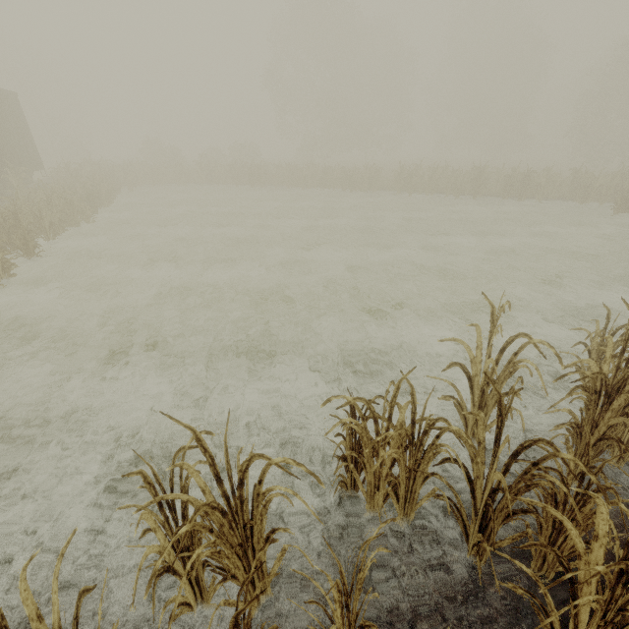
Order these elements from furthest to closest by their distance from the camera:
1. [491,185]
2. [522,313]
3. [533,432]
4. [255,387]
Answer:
1. [491,185]
2. [522,313]
3. [255,387]
4. [533,432]

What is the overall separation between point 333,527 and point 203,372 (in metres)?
3.43

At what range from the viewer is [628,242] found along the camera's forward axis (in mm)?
12070

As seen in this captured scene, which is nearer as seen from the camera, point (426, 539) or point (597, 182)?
point (426, 539)

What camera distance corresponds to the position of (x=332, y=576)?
2.74 meters

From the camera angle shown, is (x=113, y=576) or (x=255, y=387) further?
(x=255, y=387)

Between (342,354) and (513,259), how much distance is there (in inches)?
331

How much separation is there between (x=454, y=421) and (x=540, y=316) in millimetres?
4495

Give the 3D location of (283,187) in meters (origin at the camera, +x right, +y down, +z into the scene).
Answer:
(-2.50, -10.29, 25.42)

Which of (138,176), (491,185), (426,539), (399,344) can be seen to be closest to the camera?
(426,539)

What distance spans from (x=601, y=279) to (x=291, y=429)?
1002cm

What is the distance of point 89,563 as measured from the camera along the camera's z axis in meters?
2.92

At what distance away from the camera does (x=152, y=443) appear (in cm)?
417

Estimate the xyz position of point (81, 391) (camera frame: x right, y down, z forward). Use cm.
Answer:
(-385, 127, 518)

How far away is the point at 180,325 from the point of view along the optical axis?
7121 millimetres

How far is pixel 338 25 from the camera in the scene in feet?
108

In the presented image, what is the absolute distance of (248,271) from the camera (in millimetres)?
10156

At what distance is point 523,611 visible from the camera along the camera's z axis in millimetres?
2488

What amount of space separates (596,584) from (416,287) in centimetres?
772

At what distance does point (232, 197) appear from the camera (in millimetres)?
21906

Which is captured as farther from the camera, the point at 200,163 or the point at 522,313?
the point at 200,163
